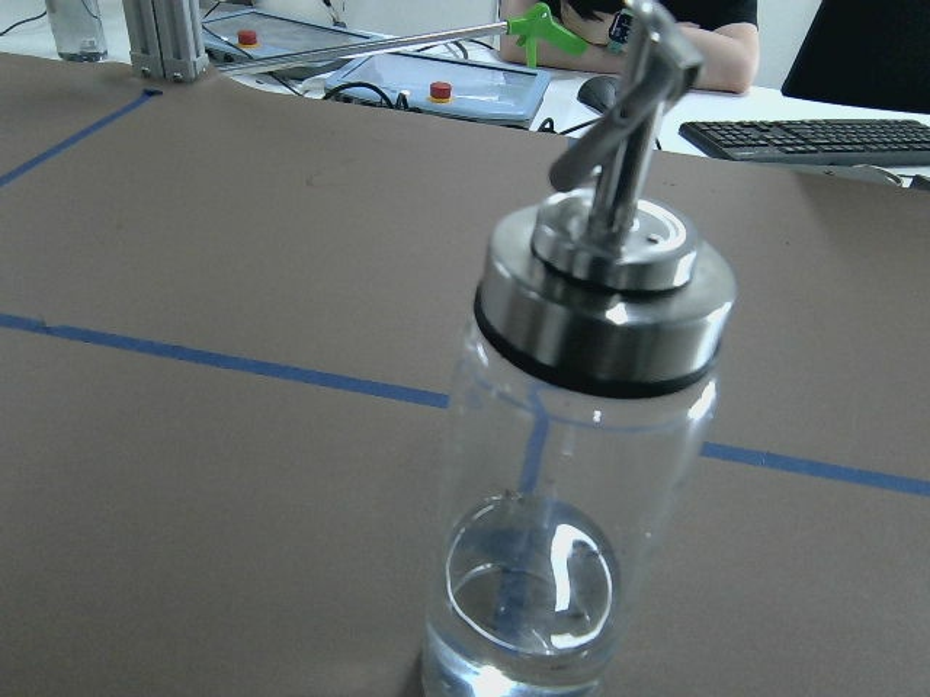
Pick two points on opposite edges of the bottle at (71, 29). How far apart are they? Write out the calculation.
True span: about 6.7 cm
Opposite edges: (53, 34), (100, 24)
Apparent span = sqrt((100 - 53)^2 + (34 - 24)^2) = 48 px
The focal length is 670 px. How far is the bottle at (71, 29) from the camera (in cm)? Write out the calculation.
Depth = focal length * true span / apparent span = 670 * 6.7 / 48 = 93.5 cm
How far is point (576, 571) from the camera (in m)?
0.155
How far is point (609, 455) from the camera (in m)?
0.133
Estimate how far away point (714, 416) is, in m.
0.353
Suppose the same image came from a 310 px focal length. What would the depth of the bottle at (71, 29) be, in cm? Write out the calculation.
Depth = focal length * true span / apparent span = 310 * 6.7 / 48 = 43.3 cm
